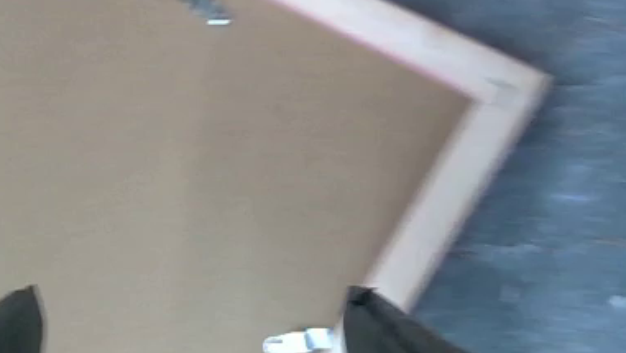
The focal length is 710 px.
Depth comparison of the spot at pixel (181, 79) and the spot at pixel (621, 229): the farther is the spot at pixel (181, 79).
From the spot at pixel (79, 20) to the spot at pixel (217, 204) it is 10.4 cm.
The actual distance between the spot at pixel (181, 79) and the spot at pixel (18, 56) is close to 8.3 cm.
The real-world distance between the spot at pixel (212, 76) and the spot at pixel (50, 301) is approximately 11.9 cm.
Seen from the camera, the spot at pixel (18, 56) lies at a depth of 30.8 cm.
